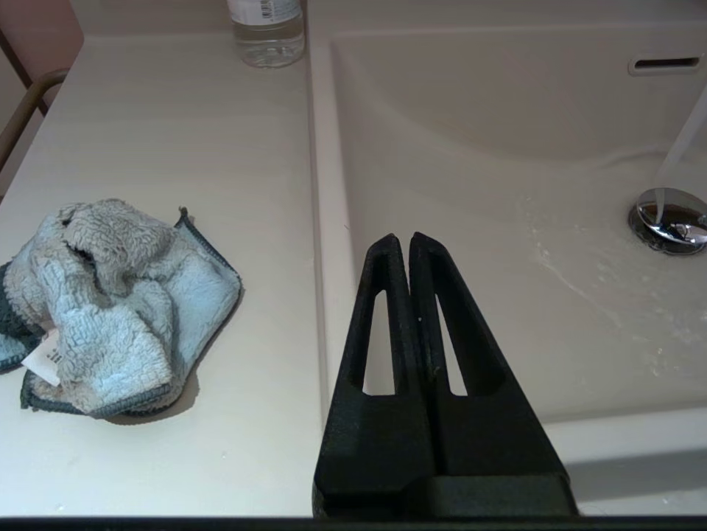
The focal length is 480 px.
1. If the image were cropped to keep only x >= width / 2, would the sink basin at (x=497, y=127) be cut out?
no
2. Where would you grab the towel at (x=121, y=279), its left or right side, to pull it in toward the middle of the image?
right
3. Which half, bottom or top, does the chrome drain plug occupy after the frame is given a three-quarter turn anticlockwise?
bottom
